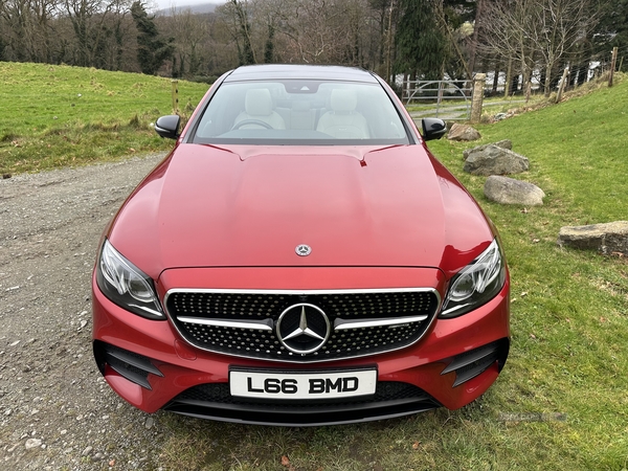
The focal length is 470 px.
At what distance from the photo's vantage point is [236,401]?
5.62 ft

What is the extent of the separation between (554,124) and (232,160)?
1118 centimetres

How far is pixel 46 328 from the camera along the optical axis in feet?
9.23

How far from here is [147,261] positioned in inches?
68.7

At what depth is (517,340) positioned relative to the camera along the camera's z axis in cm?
271

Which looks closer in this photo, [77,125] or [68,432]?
[68,432]

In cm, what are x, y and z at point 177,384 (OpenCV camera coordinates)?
(-49, 54, 170)

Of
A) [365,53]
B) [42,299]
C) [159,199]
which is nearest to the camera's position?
[159,199]

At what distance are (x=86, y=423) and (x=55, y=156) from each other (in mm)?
6931

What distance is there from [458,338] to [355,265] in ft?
1.56

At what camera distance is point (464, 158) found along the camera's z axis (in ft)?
28.0

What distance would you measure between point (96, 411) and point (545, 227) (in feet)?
14.1

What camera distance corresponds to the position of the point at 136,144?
9.35 meters

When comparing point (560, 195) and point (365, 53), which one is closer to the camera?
point (560, 195)

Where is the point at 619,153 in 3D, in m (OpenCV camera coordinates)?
(4.83, -1.30, 7.43)

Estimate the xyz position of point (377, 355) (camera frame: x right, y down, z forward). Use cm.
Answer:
(23, 43, 168)

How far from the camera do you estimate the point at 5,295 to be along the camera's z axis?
126 inches

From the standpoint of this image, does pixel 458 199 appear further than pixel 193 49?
No

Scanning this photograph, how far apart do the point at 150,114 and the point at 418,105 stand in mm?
15184

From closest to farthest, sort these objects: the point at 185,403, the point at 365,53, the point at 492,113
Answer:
the point at 185,403
the point at 492,113
the point at 365,53

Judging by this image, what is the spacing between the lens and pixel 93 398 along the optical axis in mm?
2230

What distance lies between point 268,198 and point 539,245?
3.13 meters

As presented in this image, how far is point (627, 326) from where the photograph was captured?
288 cm
